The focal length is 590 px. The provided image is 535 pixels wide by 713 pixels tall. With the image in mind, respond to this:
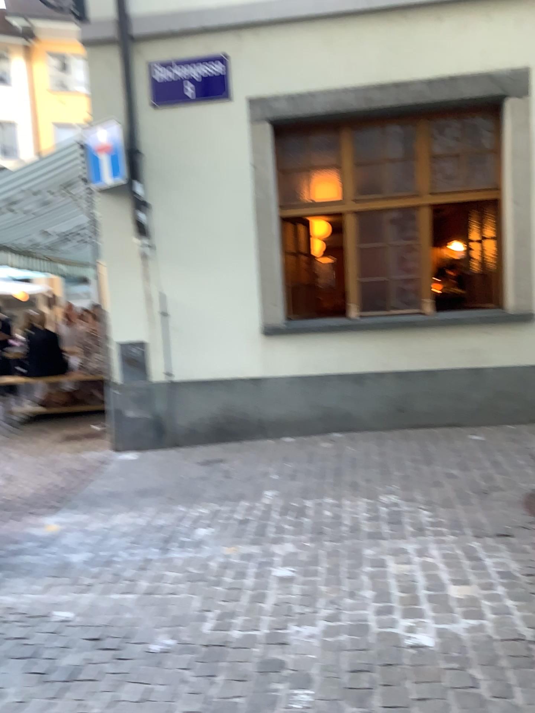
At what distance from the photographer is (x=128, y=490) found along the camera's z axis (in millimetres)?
4590

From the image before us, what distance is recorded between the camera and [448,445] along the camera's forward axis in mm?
4871

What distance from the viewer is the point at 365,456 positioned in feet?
15.8

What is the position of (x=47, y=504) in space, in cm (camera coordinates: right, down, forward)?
(-165, 117, 446)

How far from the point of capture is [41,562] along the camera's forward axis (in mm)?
3418

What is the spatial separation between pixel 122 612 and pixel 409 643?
1287 millimetres

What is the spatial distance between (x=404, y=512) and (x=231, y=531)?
1052 millimetres

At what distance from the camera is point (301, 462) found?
486 centimetres

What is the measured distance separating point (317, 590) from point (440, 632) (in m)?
0.61

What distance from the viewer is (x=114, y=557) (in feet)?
11.1

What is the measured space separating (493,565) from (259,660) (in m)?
1.26

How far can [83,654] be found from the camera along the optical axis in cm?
238

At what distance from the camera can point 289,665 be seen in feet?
7.20

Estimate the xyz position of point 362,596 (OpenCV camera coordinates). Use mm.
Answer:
(428, 1103, 2643)

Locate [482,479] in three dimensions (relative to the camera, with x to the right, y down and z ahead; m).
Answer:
(1.46, 0.88, 4.02)

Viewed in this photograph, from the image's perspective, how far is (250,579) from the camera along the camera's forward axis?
2.92 metres
